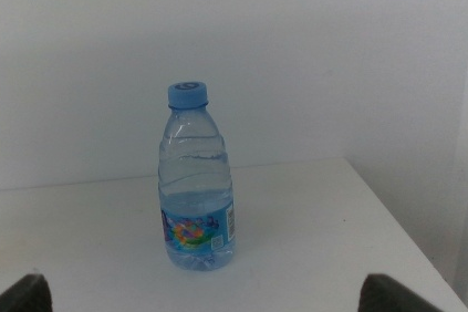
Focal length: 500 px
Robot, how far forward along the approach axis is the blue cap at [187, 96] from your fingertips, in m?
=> 0.289 metres
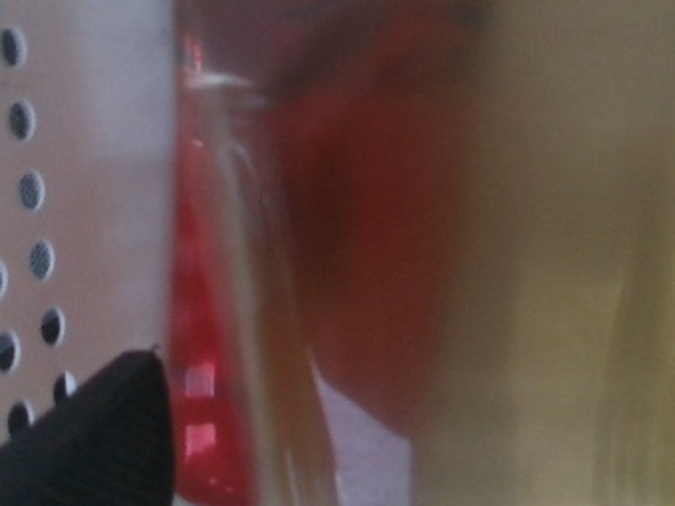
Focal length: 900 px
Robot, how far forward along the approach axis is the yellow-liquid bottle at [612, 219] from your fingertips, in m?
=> 0.093 metres
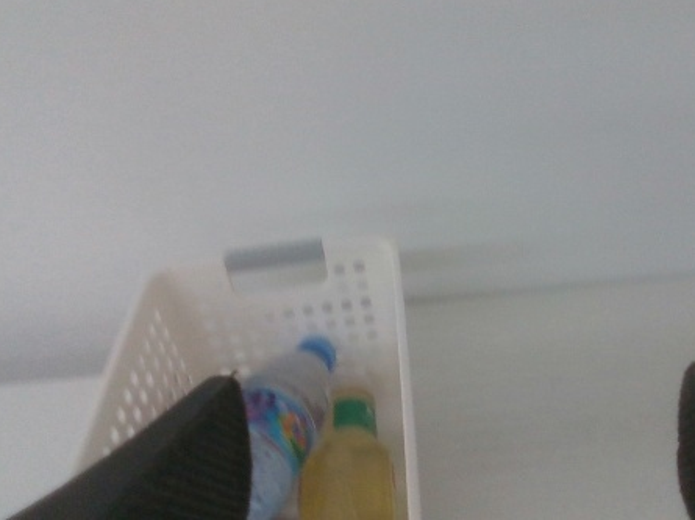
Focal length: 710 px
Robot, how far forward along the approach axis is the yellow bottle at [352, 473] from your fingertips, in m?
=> 0.265 metres
